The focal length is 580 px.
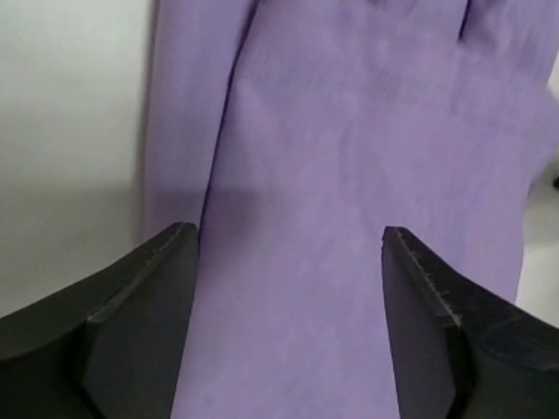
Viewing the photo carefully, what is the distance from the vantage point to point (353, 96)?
0.661 feet

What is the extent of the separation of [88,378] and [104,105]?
0.097 m

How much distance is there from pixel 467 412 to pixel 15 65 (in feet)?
0.419

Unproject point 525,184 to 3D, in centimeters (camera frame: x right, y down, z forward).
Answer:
(12.5, -1.3, 28.9)

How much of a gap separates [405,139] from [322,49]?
6.0cm

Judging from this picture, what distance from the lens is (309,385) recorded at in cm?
24.1

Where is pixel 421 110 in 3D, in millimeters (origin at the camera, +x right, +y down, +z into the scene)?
(56, -39, 222)

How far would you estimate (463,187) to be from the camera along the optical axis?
0.838 ft

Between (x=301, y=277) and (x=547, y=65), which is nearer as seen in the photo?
(x=301, y=277)

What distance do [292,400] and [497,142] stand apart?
14.2 centimetres

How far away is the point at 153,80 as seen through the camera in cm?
15.7

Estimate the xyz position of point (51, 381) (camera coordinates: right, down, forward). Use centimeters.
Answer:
(-2.6, 2.0, 7.0)

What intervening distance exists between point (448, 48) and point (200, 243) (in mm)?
119

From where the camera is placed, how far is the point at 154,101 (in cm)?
15.8

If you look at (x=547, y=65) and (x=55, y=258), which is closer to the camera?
(x=55, y=258)

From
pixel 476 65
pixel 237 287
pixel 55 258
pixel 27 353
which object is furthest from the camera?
pixel 476 65

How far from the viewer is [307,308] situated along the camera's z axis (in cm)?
22.3

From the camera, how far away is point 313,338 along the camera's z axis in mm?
232

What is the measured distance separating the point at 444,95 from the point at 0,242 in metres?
0.164

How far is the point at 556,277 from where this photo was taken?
0.431 meters

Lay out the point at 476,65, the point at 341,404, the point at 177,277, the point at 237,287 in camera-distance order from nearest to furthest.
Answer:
the point at 177,277 → the point at 237,287 → the point at 476,65 → the point at 341,404

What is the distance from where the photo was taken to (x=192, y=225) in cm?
14.6

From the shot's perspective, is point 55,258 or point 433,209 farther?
point 433,209
